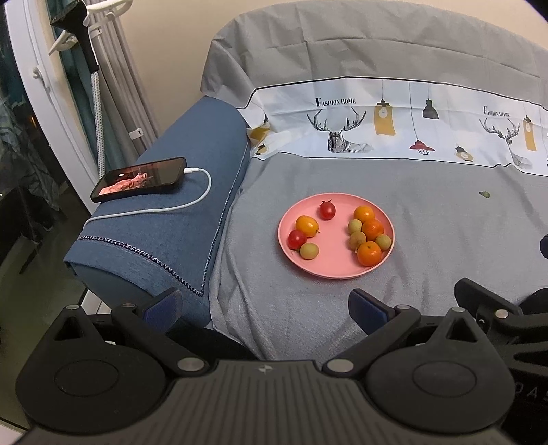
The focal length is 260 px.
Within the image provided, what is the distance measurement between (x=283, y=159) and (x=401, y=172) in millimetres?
300

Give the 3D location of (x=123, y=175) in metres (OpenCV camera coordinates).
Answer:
(-0.239, -0.089, 0.371)

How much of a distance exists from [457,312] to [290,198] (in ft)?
1.513

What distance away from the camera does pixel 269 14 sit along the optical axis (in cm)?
56.2

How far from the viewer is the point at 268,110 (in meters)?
0.710

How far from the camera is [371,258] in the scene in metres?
0.361

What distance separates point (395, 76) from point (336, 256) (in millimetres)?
601

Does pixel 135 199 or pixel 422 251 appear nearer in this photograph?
pixel 135 199

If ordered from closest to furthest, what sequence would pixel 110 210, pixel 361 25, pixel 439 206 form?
pixel 110 210, pixel 439 206, pixel 361 25

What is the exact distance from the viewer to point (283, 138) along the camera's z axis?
2.367ft

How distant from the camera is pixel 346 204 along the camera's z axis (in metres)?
0.474

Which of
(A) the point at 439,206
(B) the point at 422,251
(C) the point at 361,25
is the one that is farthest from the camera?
(C) the point at 361,25

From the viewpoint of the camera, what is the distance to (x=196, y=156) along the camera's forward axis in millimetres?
440

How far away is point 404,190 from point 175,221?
46.4 centimetres

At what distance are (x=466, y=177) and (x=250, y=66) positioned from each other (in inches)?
26.35

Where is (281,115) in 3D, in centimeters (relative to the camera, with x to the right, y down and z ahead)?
(4.2, -34.7, 72.4)

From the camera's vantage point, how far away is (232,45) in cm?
61.8

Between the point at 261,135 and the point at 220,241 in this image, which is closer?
the point at 220,241

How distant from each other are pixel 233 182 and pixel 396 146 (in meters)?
0.459

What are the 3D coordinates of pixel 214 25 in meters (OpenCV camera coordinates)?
(-0.192, -0.739, 0.694)

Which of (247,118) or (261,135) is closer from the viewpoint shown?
(247,118)

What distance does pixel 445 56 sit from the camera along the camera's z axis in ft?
1.699

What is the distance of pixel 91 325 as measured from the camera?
0.069 m
